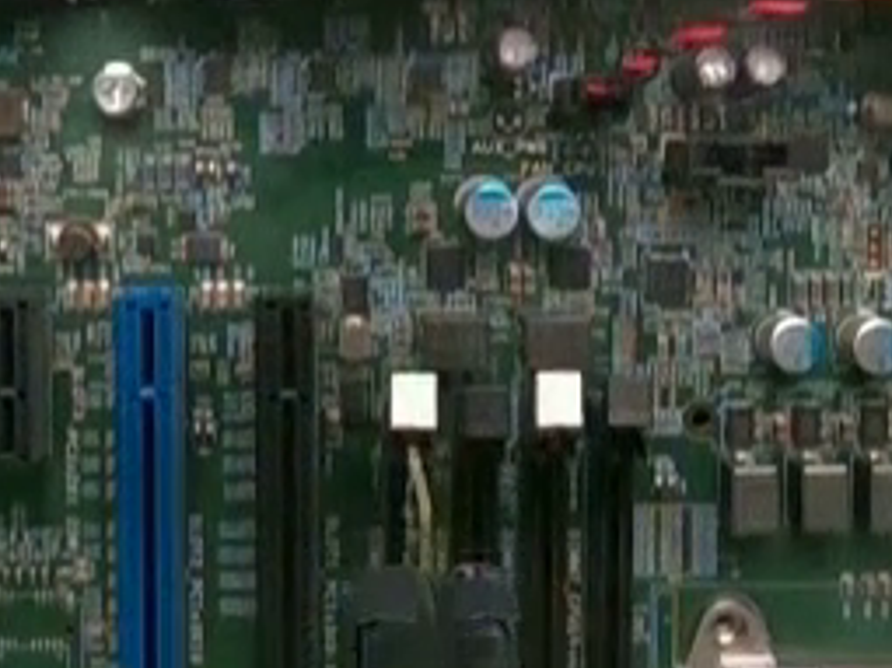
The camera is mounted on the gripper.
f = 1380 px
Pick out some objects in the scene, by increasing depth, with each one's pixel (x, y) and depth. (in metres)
1. cylindrical capacitor: [487, 208], 0.201 m
2. cylindrical capacitor: [788, 344], 0.201 m
3. cylindrical capacitor: [550, 208], 0.201 m

